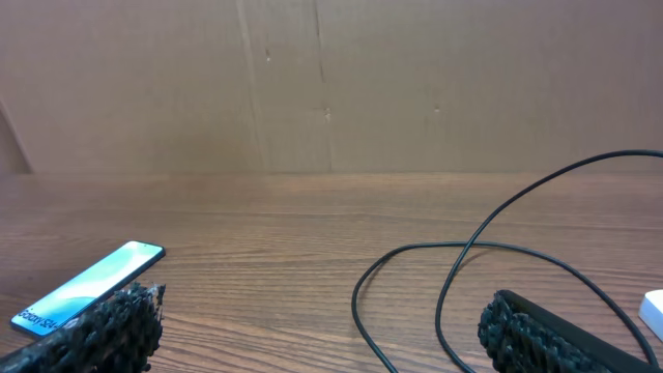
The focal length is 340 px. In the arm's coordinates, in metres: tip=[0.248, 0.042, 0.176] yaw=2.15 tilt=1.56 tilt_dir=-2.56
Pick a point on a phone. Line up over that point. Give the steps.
Phone: at (118, 268)
Where the gripper would land: below the image
Error right in the image ≈ -0.294 m
Error up in the image ≈ 0.269 m
Image right, in the arm's axes = (cos(yaw), sin(yaw)) = (cos(2.15), sin(2.15)) = (-0.547, 0.837)
Image up, in the arm's axes = (-sin(yaw), cos(yaw)) = (-0.837, -0.547)
Move = error right × image right + error up × image up = -0.294 × (-0.547, 0.837) + 0.269 × (-0.837, -0.547) = (-0.064, -0.393) m
Goal = tip + move = (0.248, 0.042) + (-0.064, -0.393) = (0.184, -0.351) m
Distance to move = √((-0.064)² + (-0.393)²) = 0.398 m
Lined up to begin with (within 0.02 m)? 0.398 ≥ 0.02, so no
